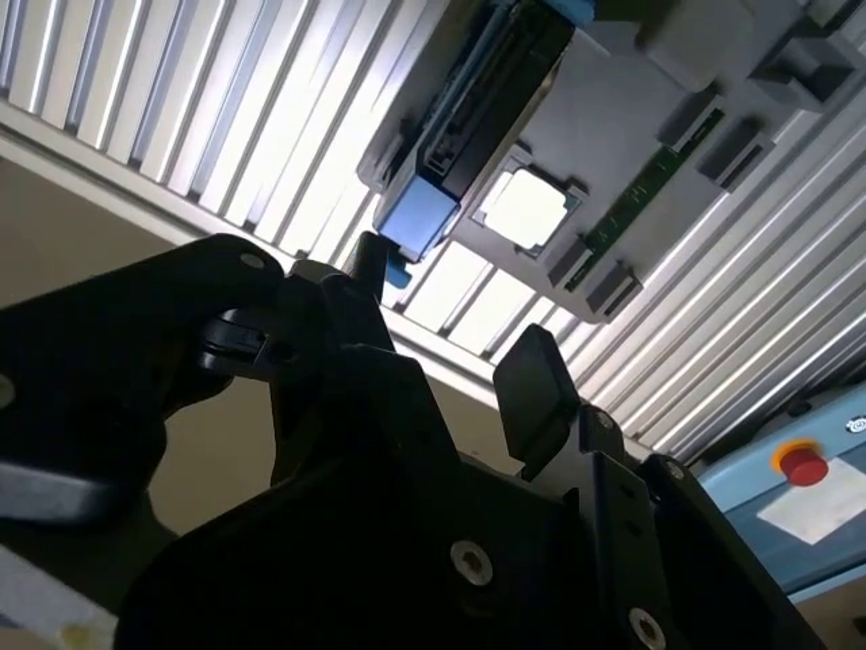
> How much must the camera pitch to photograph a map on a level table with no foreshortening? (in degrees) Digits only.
31
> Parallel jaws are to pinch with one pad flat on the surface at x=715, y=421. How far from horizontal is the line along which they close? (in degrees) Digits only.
90
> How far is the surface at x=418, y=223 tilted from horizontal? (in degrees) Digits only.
1
